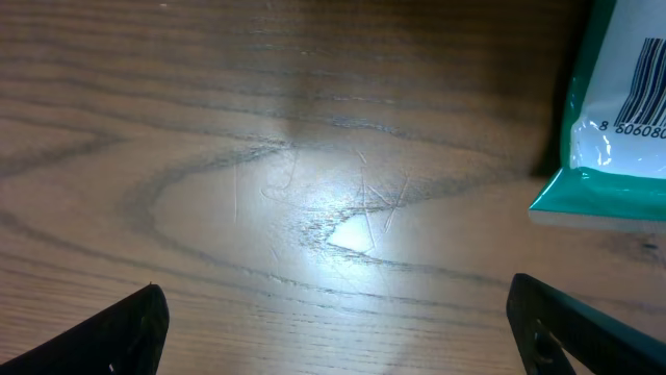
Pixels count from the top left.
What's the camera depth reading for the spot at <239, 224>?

Depth: 0.171 metres.

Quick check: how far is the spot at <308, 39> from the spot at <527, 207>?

0.118 metres

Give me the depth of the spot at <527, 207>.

I'd say 0.148 metres.

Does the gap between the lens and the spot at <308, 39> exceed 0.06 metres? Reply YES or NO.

YES.

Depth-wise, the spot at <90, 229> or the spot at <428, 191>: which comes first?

The spot at <428, 191> is nearer.

